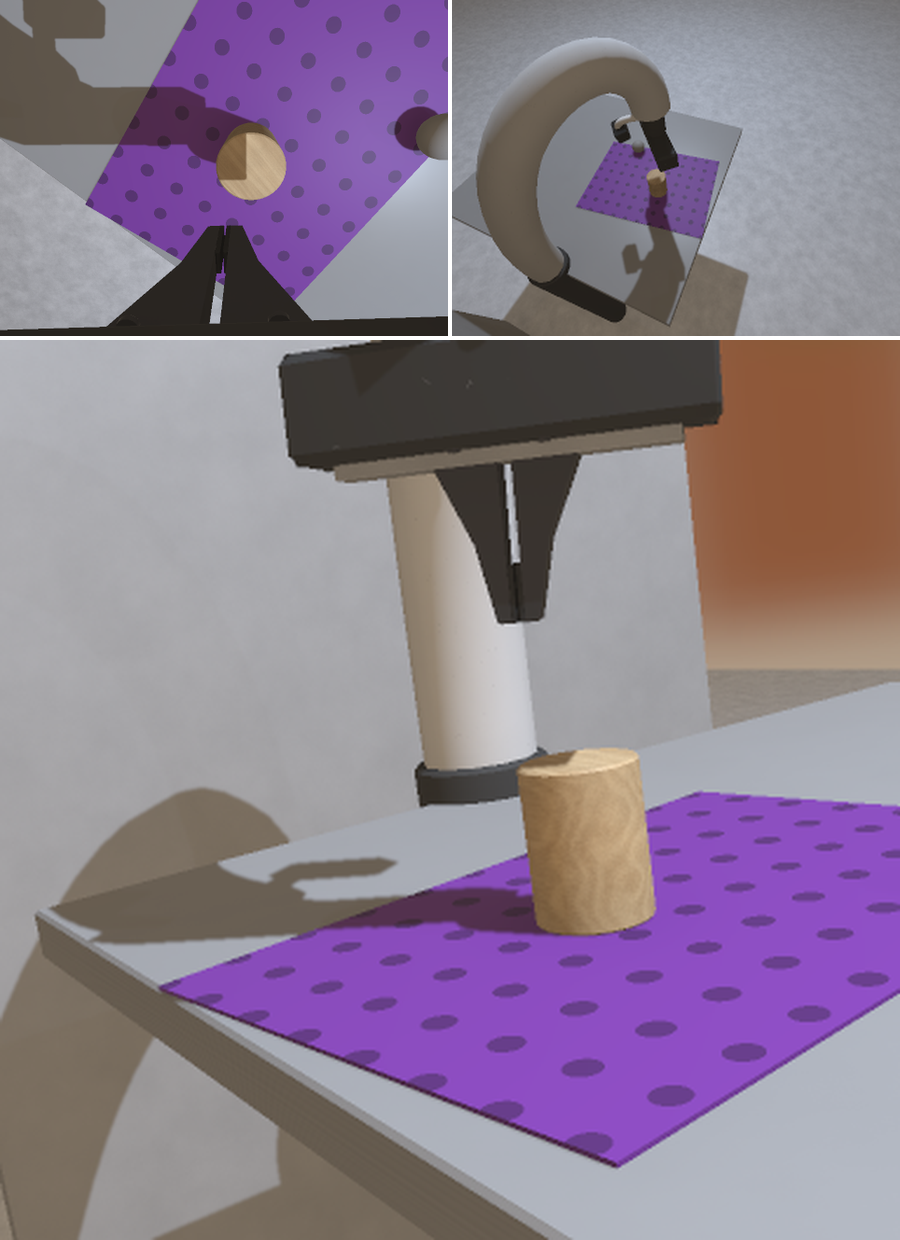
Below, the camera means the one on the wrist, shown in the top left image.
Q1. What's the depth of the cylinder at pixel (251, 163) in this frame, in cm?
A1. Somewhere near 17.3 centimeters.

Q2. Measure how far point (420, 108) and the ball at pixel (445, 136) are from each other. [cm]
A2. Around 4.1 centimeters.

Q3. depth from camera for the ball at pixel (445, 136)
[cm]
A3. The camera is 18.1 centimeters from the ball at pixel (445, 136).

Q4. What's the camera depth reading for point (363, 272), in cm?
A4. Its depth is about 26.5 centimeters.

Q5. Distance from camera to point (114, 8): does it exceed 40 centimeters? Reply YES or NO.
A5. NO.

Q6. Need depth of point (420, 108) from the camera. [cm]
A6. Around 21.1 centimeters.

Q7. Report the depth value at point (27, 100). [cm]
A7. The camera is 25.1 centimeters from point (27, 100).

